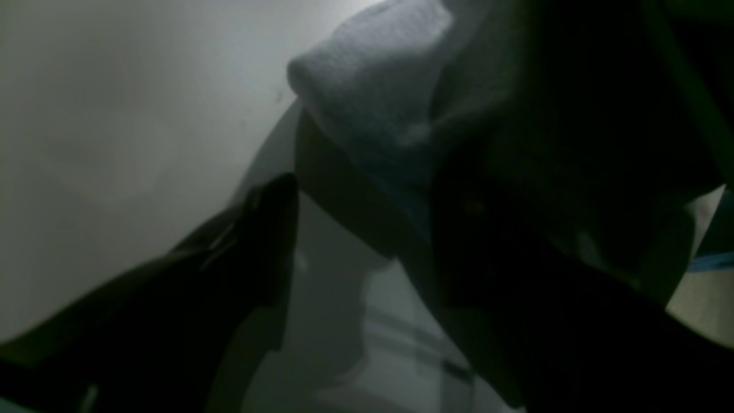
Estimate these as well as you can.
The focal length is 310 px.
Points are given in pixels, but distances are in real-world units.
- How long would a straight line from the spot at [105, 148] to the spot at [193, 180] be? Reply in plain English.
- My estimate is 1.0 in.
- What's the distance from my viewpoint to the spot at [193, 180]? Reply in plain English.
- Its depth is about 3.7 in.
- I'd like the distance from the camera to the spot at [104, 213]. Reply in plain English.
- It's roughly 3.4 in from the lens.
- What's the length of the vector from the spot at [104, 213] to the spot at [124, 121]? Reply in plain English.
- I'd say 1.1 in.
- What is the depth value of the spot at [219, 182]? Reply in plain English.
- Depth: 3.7 in.
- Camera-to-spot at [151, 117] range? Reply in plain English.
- I'd estimate 3.6 in.
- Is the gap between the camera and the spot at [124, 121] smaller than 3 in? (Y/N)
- N
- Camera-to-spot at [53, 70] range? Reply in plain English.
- That's 3.4 in.
